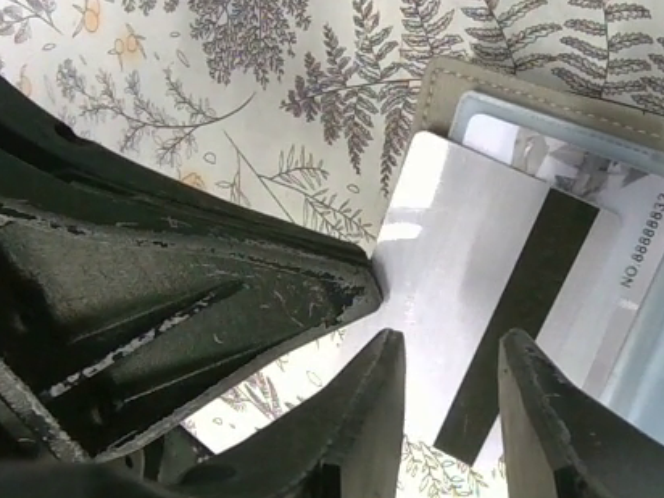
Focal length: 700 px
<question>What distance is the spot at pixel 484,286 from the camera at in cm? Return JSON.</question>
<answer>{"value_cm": 17.6}</answer>
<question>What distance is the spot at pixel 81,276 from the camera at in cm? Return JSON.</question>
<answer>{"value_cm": 16.7}</answer>
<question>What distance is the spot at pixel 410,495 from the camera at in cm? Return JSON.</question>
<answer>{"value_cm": 22.9}</answer>
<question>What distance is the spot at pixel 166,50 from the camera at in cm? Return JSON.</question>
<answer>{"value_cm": 28.2}</answer>
